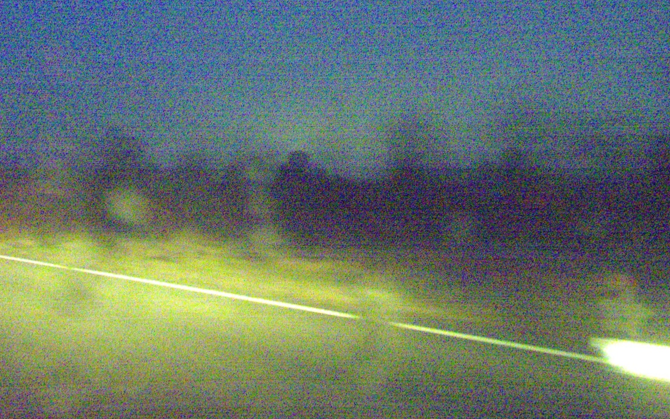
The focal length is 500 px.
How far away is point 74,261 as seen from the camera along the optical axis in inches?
503

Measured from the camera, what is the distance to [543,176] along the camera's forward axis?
36.4 ft

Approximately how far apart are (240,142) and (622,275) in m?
10.6

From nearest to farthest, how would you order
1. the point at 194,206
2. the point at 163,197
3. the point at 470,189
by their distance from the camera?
the point at 470,189
the point at 194,206
the point at 163,197

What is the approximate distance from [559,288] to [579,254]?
186 centimetres

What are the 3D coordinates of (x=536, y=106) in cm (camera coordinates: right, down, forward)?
(476, -239, 1228)

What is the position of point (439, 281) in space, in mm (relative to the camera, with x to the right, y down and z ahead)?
(1895, 1285, 9466)

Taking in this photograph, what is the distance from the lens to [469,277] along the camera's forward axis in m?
9.47

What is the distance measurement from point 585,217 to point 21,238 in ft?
73.2

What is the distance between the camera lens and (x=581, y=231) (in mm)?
10301

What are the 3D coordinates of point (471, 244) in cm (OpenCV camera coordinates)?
(281, 69, 1073)

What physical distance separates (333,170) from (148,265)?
19.2 feet

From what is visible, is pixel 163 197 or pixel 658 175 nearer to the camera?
pixel 658 175

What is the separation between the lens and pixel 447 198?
1194 cm

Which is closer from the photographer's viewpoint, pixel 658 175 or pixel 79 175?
pixel 658 175

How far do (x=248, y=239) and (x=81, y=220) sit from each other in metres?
9.61

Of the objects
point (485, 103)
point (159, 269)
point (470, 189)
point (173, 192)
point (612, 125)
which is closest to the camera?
point (612, 125)

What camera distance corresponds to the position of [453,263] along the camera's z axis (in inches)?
396

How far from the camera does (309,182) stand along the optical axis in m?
15.6

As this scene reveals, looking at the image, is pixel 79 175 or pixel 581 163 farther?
pixel 79 175

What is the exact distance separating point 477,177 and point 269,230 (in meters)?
5.83

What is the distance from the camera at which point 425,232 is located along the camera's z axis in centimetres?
1167

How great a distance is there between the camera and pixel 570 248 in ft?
31.7
